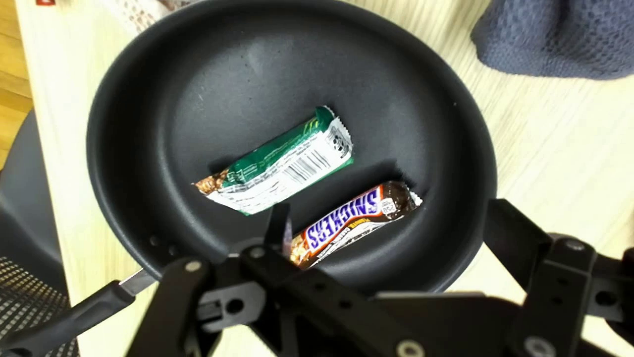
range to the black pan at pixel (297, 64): 25.9 cm
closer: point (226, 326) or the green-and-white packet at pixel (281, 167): point (226, 326)
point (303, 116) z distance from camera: 27.9 cm
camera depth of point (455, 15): 23.7 cm
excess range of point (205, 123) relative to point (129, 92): 4.7 cm
